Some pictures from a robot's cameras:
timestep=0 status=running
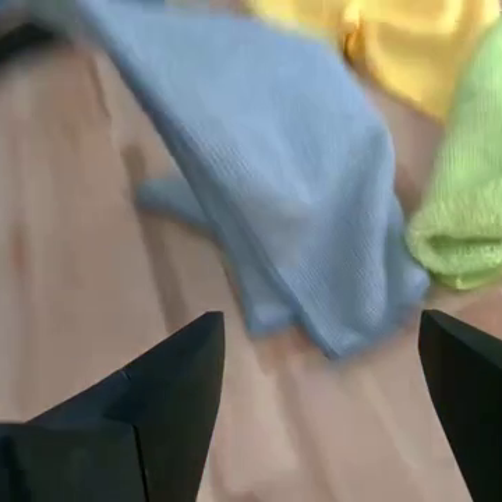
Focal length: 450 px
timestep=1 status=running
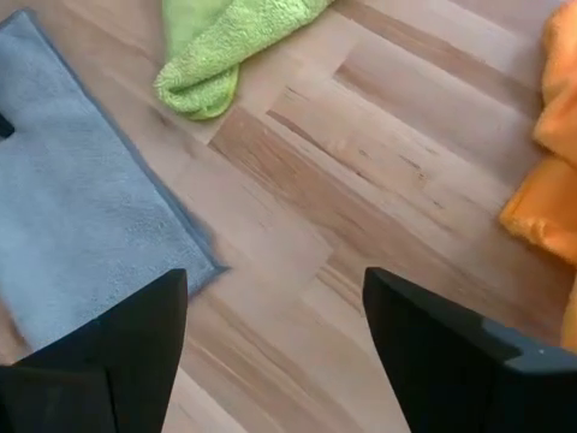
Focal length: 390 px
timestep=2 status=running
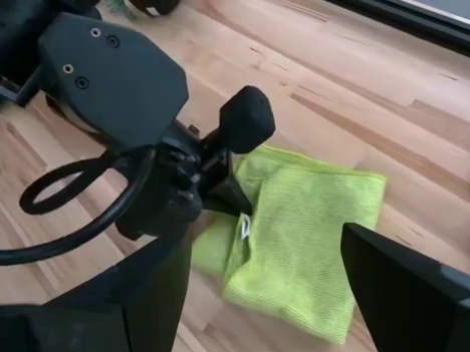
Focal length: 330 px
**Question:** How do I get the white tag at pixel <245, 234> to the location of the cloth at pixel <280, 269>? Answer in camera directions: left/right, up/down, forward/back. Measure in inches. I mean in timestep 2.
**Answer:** 1.3 inches right, 1.3 inches down, 0.6 inches back

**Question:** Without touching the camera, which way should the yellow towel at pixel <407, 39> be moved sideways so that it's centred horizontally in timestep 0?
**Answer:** Left

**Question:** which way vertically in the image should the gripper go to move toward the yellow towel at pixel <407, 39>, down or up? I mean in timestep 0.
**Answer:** Up

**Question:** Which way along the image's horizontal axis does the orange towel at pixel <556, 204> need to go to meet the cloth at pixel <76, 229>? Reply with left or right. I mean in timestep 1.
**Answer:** Left

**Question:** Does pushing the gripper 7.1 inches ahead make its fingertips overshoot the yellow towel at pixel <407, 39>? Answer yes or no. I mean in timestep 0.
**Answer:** No

